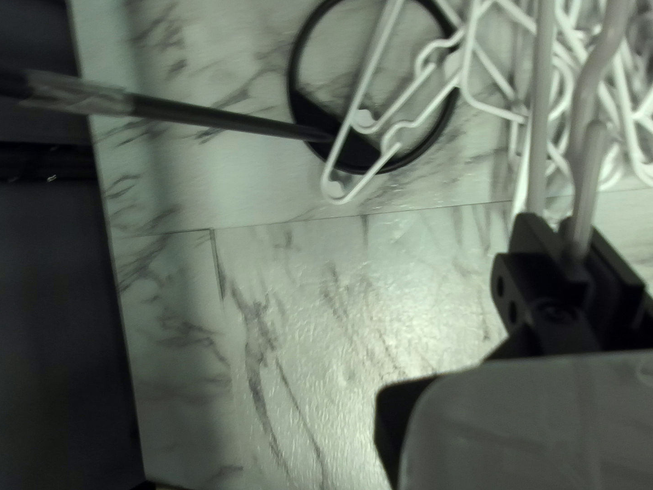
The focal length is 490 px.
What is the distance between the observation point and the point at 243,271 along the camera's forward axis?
1.695 feet

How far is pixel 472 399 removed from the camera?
76 mm

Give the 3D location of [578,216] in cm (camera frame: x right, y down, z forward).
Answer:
(7.0, -0.8, 13.6)

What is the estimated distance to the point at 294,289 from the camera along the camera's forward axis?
0.492 meters

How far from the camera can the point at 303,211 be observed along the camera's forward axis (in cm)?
47.6

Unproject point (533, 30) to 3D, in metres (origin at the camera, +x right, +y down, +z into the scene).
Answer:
(0.149, -0.154, 0.356)

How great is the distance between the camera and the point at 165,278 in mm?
567

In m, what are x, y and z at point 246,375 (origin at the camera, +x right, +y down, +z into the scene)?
(-0.086, 0.140, 0.533)

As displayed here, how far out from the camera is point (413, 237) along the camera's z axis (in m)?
0.430

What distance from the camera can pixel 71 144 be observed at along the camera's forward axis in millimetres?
688

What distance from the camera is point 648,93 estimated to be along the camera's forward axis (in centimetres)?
31.8

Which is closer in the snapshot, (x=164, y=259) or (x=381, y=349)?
(x=381, y=349)

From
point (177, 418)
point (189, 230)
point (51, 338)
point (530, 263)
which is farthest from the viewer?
point (51, 338)

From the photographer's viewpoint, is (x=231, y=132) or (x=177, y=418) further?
(x=177, y=418)

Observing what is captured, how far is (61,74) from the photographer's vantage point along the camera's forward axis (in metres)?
0.686

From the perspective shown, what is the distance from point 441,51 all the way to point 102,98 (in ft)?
0.890

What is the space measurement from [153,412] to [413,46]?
1.637 feet

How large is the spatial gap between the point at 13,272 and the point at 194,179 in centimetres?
27.8

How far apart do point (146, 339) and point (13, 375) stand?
0.167 metres

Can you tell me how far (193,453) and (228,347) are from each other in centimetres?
15.0

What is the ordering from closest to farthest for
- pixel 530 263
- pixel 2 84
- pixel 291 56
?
1. pixel 530 263
2. pixel 2 84
3. pixel 291 56

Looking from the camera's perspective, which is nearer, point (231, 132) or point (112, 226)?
point (231, 132)

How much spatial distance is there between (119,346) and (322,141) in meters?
0.485
